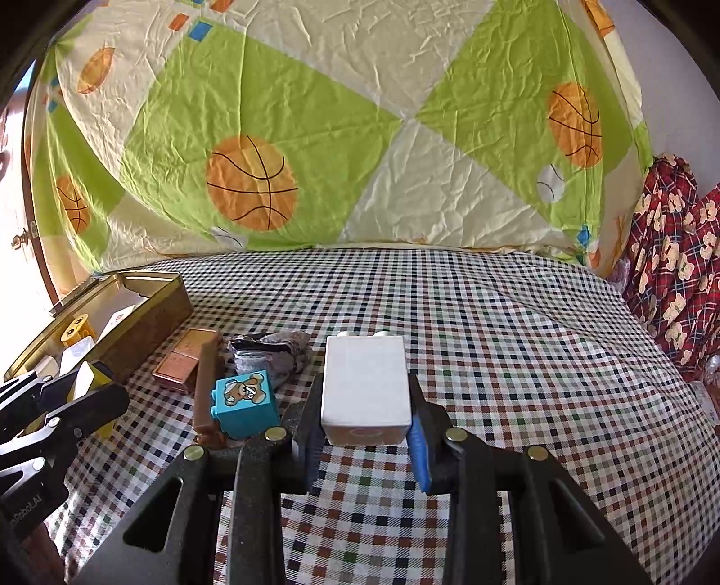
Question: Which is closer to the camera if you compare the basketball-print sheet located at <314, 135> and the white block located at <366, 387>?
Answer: the white block

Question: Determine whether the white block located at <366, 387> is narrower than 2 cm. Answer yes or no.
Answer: no

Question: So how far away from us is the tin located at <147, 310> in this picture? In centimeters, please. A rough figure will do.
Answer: 23 cm

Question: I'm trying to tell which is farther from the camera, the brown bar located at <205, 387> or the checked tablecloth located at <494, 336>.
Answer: the checked tablecloth

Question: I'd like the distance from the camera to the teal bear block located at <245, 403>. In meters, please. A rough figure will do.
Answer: 0.15 m

